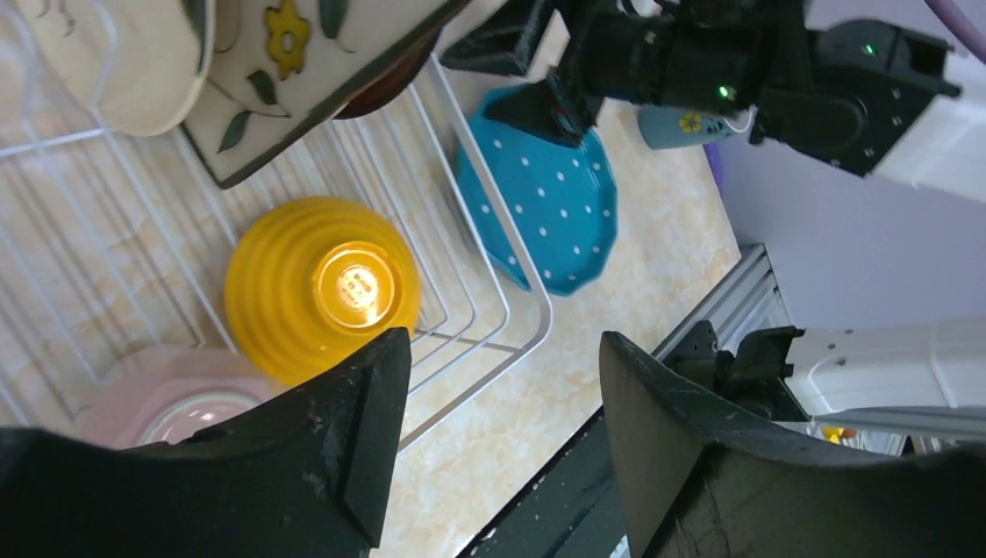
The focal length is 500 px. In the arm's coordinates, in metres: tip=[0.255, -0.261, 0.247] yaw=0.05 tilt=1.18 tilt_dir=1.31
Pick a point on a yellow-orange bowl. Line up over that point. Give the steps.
Yellow-orange bowl: at (323, 284)
Spot straight below the gripper: (290, 367)
Error right in the picture ≈ -0.006 m (measured in the arm's xy plane; from this camera angle, the point appears right of the landing spot)
Error up in the picture ≈ 0.042 m
Picture right, in the arm's axes = (cos(yaw), sin(yaw)) = (cos(0.05), sin(0.05)) = (0.999, 0.050)
Picture up, in the arm's axes = (-sin(yaw), cos(yaw)) = (-0.050, 0.999)
Move = error right * picture right + error up * picture up = -0.006 * (0.999, 0.050) + 0.042 * (-0.050, 0.999) = (-0.008, 0.042) m
New position = tip + move = (0.255, -0.261) + (-0.008, 0.042) = (0.247, -0.219) m
Length of the move = sqrt((-0.008)^2 + 0.042^2) = 0.043 m
Lined up before the move (within 0.02 m)? 0.043 >= 0.02, so no
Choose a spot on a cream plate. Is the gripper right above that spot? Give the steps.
Cream plate: at (158, 58)
Spot straight below the gripper: (290, 367)
Error right in the picture ≈ -0.096 m
Error up in the picture ≈ 0.132 m
Picture right, in the arm's axes = (cos(yaw), sin(yaw)) = (cos(0.05), sin(0.05)) = (0.999, 0.050)
Picture up, in the arm's axes = (-sin(yaw), cos(yaw)) = (-0.050, 0.999)
Move = error right * picture right + error up * picture up = -0.096 * (0.999, 0.050) + 0.132 * (-0.050, 0.999) = (-0.103, 0.127) m
New position = tip + move = (0.255, -0.261) + (-0.103, 0.127) = (0.152, -0.134) m
Length of the move = sqrt((-0.103)^2 + 0.127^2) = 0.164 m
Lined up (within 0.02 m)? 0.164 >= 0.02, so no
